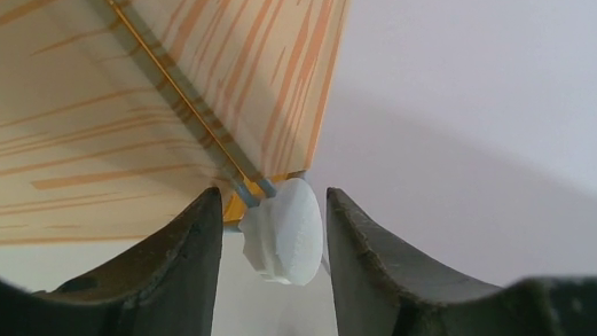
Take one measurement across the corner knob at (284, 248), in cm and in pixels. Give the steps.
Real size ≈ 3.1 cm
Endpoints: (273, 196), (293, 285)
Size in the image = √((293 − 273)² + (285 − 196)²) = 91 px
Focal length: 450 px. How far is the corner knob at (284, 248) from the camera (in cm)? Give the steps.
Distance = focal length × real size / size in the image = 450 × 3.1 / 91 = 15.3 cm
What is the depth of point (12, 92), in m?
0.140
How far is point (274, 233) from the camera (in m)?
0.144
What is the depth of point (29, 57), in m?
0.125
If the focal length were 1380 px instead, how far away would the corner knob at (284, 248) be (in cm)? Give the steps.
Distance = focal length × real size / size in the image = 1380 × 3.1 / 91 = 47.0 cm
